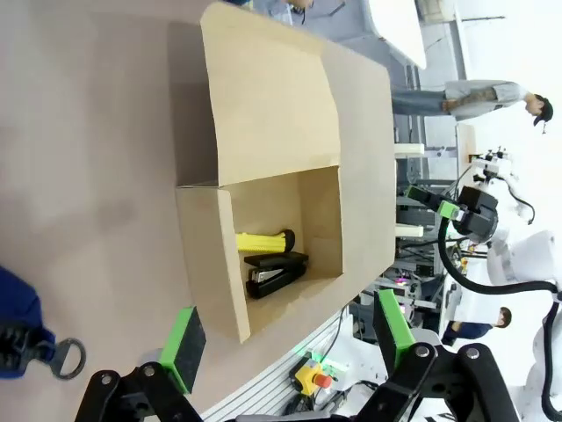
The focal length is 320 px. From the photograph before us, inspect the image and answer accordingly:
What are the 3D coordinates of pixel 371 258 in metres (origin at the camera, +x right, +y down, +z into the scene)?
(0.237, 0.114, 0.810)

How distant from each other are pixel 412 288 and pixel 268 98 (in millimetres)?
2591

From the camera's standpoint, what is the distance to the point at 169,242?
0.36m

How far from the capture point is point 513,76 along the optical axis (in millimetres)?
2672

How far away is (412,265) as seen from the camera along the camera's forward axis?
8.051 ft

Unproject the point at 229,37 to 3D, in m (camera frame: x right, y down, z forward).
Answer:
(-0.056, -0.192, 0.304)

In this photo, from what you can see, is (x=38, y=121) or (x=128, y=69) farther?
(x=128, y=69)

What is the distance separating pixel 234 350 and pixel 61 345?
291 millimetres

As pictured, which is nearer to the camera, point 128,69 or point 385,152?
point 128,69

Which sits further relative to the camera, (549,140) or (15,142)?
(549,140)

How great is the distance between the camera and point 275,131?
36.5 cm

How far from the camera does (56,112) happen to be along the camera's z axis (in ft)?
0.80

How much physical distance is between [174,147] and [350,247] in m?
0.48

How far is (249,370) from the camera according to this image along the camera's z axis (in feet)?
1.58

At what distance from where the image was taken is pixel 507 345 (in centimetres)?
306.9

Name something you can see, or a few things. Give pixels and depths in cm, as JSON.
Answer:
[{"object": "yellow knife", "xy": [264, 240], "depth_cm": 47.2}]

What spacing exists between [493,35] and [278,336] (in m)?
3.96

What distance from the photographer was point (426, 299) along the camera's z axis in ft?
8.08
